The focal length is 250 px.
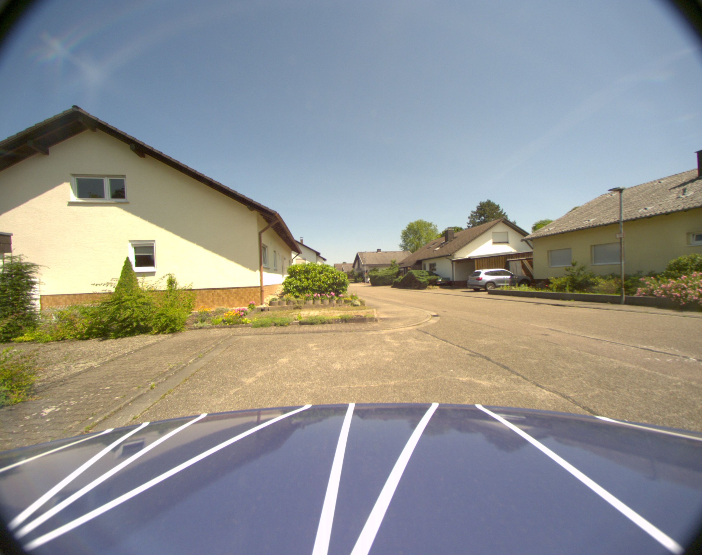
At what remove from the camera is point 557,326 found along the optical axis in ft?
25.1

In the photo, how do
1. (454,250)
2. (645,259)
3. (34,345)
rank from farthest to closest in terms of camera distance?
1. (454,250)
2. (645,259)
3. (34,345)

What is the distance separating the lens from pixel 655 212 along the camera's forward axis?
41.2 feet

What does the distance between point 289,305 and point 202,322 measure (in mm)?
3565

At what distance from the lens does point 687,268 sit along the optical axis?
368 inches

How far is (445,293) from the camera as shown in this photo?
21.4 metres

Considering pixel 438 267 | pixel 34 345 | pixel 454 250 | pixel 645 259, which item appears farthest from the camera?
pixel 438 267

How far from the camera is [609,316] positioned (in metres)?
9.29

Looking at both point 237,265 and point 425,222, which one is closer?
point 237,265

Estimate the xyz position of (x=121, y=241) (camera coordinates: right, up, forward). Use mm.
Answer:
(-9261, 1568, 9900)

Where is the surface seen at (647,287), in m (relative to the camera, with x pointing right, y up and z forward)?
(11.77, -0.28, 9.83)

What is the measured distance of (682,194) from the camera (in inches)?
513

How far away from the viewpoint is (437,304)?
1432 centimetres

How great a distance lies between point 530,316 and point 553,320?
34.6 inches

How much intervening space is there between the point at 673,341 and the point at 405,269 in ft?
98.8

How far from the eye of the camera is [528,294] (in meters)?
15.2

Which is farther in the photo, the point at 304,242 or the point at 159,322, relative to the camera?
the point at 304,242

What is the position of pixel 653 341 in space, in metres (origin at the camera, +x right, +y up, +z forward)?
(7.30, -1.47, 5.97)

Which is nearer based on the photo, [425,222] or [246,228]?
[246,228]

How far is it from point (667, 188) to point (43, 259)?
32377 millimetres

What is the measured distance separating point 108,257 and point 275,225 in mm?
6647

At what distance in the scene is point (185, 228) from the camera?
10248 millimetres

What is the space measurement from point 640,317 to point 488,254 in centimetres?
1762
